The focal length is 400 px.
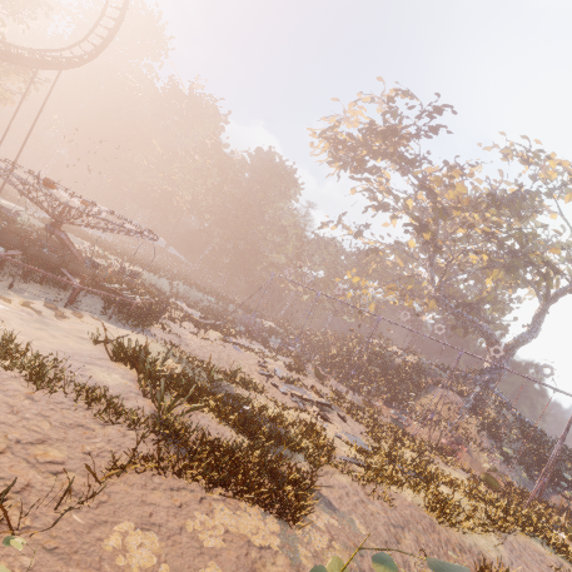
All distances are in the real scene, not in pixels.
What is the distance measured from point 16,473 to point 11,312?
7.77m

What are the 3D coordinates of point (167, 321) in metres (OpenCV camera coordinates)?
(-6.50, 1.89, 21.22)

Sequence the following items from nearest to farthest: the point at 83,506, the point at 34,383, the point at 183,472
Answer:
1. the point at 83,506
2. the point at 183,472
3. the point at 34,383

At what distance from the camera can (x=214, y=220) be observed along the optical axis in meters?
73.5

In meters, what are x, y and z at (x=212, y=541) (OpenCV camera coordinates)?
(-1.14, 3.84, 6.07)

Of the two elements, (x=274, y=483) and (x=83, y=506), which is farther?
(x=274, y=483)

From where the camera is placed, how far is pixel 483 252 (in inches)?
1626

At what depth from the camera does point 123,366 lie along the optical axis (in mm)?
11442

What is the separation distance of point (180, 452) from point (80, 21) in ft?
289

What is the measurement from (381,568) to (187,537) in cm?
478

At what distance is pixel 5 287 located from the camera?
44.5 feet

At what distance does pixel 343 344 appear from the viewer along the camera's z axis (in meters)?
47.8

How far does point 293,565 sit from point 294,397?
42.7 ft

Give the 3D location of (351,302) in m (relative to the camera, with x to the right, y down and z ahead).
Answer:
(10.91, 2.74, 70.78)

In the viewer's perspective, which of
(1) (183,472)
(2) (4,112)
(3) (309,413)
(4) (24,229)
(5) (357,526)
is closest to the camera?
(1) (183,472)

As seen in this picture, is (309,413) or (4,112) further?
(4,112)

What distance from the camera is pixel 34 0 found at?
31758mm

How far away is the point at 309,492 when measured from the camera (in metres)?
8.94

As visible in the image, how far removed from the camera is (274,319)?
179ft

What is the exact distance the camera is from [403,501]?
11.9m

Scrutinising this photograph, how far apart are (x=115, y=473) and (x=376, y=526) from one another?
6512 millimetres

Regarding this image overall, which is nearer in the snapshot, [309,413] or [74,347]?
[74,347]

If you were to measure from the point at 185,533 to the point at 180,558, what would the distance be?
52 cm
